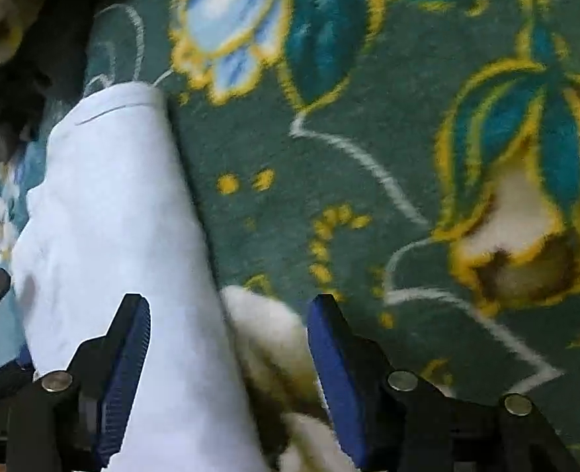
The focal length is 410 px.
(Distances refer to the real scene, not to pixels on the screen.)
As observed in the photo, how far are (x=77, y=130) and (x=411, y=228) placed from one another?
0.545ft

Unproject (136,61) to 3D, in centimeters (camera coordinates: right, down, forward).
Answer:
(-8.3, -9.6, 19.8)

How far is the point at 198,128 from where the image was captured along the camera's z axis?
0.566 ft

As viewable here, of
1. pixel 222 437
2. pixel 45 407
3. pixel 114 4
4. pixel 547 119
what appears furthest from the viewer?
pixel 114 4

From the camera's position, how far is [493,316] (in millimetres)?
108

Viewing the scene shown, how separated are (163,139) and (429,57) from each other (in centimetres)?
11.9

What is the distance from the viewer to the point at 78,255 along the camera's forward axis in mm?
190

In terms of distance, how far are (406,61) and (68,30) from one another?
230mm

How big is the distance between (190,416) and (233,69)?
144 millimetres

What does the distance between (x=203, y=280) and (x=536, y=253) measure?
4.96 inches

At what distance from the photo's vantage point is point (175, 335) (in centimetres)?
15.7

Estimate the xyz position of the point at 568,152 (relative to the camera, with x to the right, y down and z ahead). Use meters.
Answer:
(0.078, -0.020, 0.091)

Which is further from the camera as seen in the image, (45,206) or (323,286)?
(45,206)

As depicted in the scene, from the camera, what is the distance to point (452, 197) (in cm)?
11.3

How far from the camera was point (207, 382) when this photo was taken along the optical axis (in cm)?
15.5

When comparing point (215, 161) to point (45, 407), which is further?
point (215, 161)

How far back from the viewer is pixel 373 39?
0.121 meters

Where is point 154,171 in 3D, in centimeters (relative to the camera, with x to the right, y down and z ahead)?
(-5.9, -2.8, 16.9)

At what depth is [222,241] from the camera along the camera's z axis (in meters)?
0.169

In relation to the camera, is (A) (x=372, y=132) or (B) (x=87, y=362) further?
(A) (x=372, y=132)

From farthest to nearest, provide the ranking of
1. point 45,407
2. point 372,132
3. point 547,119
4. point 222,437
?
point 222,437 → point 372,132 → point 547,119 → point 45,407

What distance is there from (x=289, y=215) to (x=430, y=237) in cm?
5.3

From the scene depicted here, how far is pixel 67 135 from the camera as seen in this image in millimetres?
188
